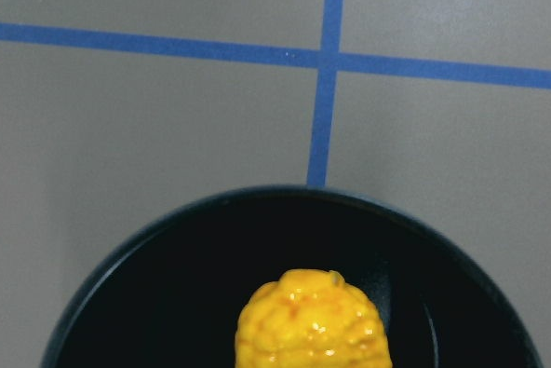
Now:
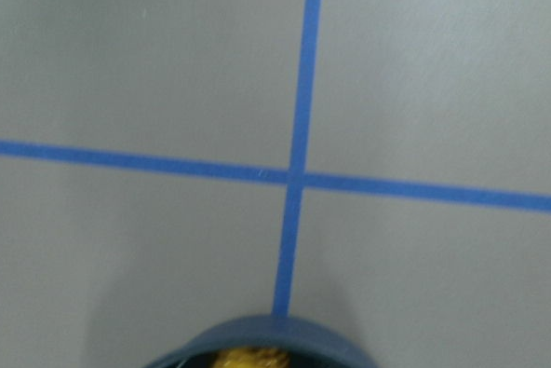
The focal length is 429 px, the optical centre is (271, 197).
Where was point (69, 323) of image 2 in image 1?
[67, 230]
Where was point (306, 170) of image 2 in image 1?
[340, 50]
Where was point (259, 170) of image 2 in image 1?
[285, 51]
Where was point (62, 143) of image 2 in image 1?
[53, 23]
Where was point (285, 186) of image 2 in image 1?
[316, 68]
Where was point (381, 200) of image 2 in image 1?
[426, 83]
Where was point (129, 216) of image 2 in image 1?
[134, 106]
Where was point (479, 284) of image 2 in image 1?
[536, 176]
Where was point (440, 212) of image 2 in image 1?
[493, 96]
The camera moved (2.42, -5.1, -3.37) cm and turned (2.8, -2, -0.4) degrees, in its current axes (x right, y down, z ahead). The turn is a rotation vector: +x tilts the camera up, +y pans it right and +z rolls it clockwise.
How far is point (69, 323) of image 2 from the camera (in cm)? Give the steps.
Same point in image 1: (67, 230)
Lens distortion: small
Without the rotation = (67, 230) rotated by (-2.8, 2, 0.4) degrees = (84, 249)
Shift in y = 249 - 323 = -74 px
Pixels from centre = 249 - 197 = 52 px
Depth = (focal length × move down - pixels from centre × move ahead) / shift = (429 × (-5.1) - 52 × (-3.37)) / (-74) = (-2187.9 - (-175.24)) / (-74) = -2012.66 / (-74) = 27.2 cm
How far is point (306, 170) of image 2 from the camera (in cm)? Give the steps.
Same point in image 1: (340, 50)
Lens distortion: small
Without the rotation = (340, 50) rotated by (-2.8, 2, 0.4) degrees = (355, 73)
Shift in y = 73 - 170 = -97 px
Pixels from centre = 73 - 197 = -124 px
Depth = (focal length × move down - pixels from centre × move ahead) / shift = (429 × (-5.1) - (-124) × (-3.37)) / (-97) = (-2187.9 - 417.88) / (-97) = -2605.78 / (-97) = 26.9 cm
